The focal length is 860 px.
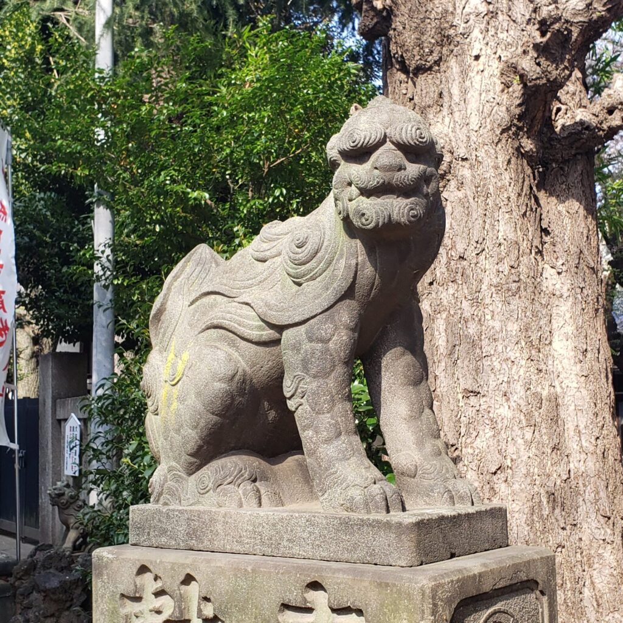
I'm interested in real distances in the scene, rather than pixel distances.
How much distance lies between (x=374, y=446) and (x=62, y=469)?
17.0 feet

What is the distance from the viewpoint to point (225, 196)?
6.59 meters

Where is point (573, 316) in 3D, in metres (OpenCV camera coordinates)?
(1.46, 0.03, 4.81)

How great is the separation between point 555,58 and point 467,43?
0.51 metres

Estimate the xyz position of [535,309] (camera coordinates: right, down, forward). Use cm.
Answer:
(123, -1, 473)

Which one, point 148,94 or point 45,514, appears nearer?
point 148,94

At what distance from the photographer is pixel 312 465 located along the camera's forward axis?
268 cm

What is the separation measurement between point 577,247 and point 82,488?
12.2 ft

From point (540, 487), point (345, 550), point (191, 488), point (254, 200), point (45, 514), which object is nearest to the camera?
point (345, 550)

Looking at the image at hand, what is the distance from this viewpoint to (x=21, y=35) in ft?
30.8

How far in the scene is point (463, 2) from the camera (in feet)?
16.2

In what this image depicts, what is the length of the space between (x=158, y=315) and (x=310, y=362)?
0.85 metres

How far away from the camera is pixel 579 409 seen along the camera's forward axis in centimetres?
470

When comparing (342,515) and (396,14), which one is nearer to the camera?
(342,515)

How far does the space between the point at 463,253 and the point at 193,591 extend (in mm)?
2639

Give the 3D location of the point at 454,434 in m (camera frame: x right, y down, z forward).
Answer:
(0.76, 0.66, 4.62)

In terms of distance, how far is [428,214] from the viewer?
2.65 meters

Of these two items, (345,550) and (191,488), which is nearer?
(345,550)

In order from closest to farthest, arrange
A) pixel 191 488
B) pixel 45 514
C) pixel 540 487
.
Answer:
pixel 191 488, pixel 540 487, pixel 45 514

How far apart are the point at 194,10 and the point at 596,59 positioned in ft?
14.1

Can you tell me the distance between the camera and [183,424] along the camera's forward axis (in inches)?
115

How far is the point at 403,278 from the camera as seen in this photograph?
2734 millimetres

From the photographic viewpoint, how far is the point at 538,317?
4734 millimetres
